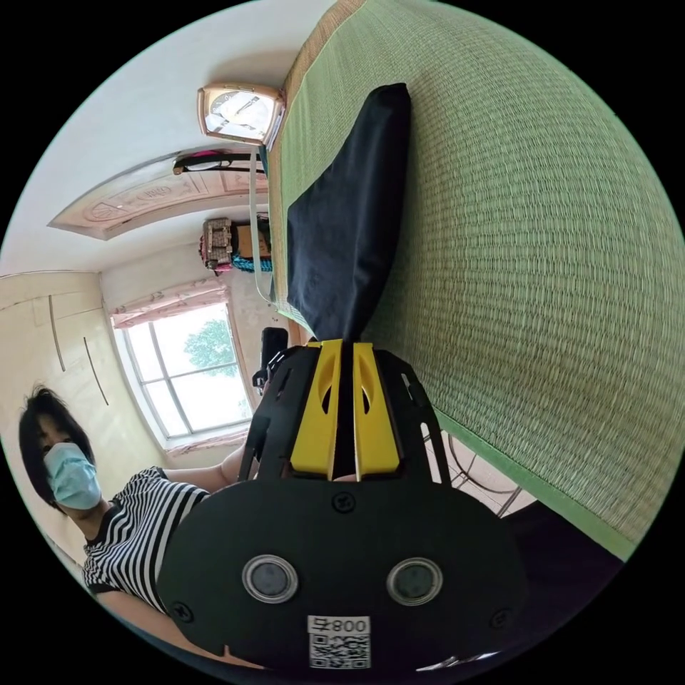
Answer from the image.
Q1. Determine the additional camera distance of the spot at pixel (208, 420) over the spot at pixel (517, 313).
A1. Just about 314 cm.

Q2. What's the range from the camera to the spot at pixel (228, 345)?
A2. 299 cm.

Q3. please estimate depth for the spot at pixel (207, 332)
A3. 276 cm or so.

